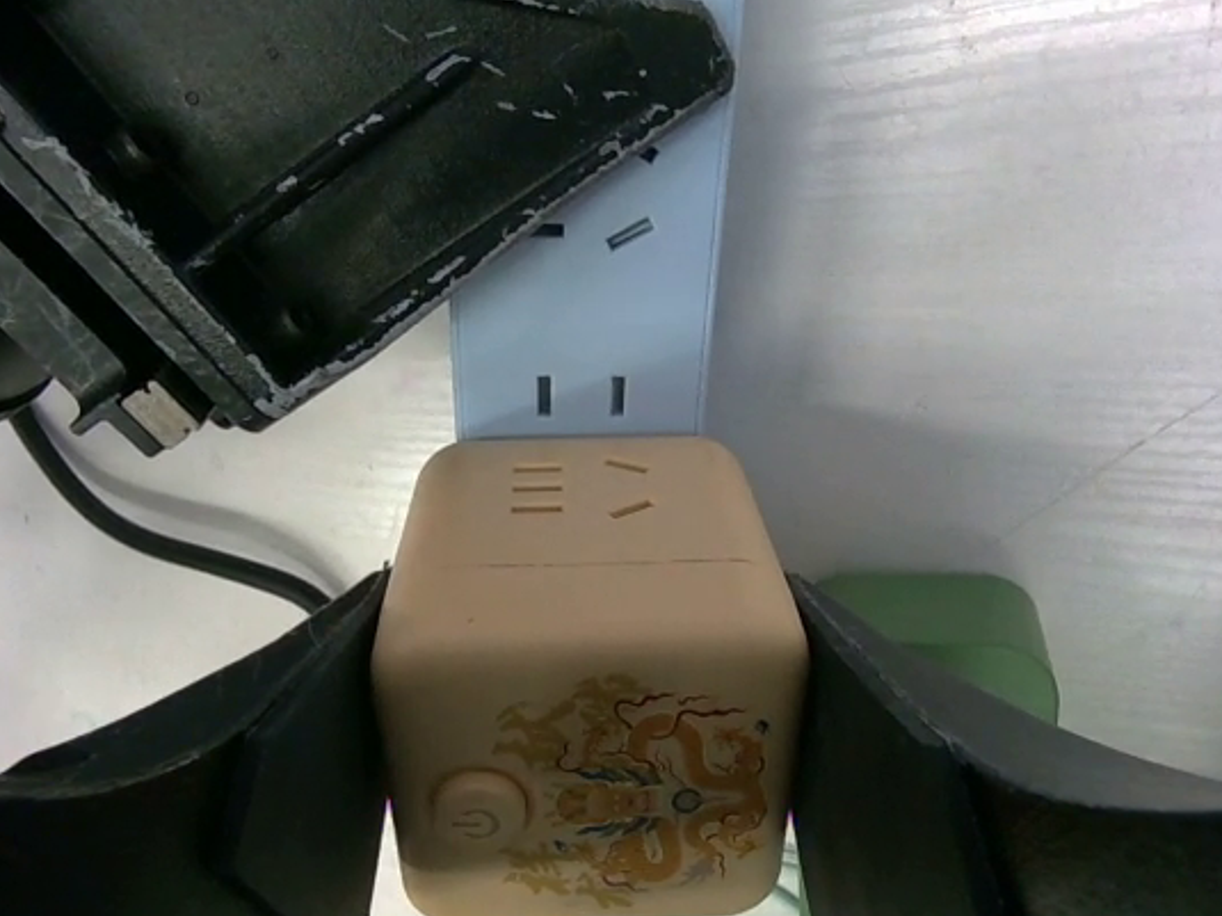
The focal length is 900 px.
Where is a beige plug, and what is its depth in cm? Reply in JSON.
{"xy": [592, 659], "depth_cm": 10.9}
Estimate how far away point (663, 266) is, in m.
0.141
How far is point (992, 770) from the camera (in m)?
0.069
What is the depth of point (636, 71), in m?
0.121
